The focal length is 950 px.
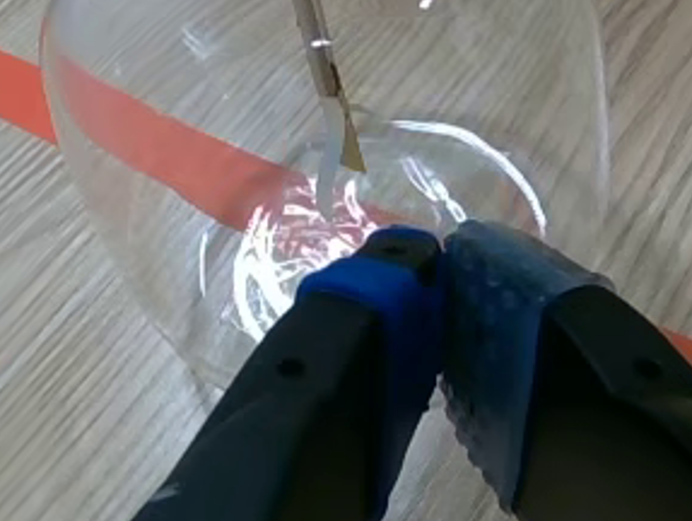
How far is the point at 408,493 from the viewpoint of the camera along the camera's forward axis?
0.169m

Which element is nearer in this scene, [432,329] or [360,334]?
[360,334]

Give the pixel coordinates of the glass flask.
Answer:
[169, 114]

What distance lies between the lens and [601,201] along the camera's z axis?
0.197m

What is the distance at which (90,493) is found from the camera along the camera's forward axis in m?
0.183

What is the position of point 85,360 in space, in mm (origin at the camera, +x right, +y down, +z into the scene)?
(-55, 21, 202)

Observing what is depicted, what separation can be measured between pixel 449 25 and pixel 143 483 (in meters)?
0.104

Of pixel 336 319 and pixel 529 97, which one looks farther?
pixel 529 97

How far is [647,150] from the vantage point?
203 mm

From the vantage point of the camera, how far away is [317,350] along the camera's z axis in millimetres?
95

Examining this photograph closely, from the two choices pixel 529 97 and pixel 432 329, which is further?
pixel 529 97

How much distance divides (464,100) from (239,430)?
7.4 cm

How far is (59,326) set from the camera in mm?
209

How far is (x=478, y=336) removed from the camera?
115 millimetres

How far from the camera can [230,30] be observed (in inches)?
4.96

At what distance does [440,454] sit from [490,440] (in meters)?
0.055

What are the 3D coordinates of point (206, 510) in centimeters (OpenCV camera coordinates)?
(-1.1, 1.9, 7.3)

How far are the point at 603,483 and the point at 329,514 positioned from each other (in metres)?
0.027
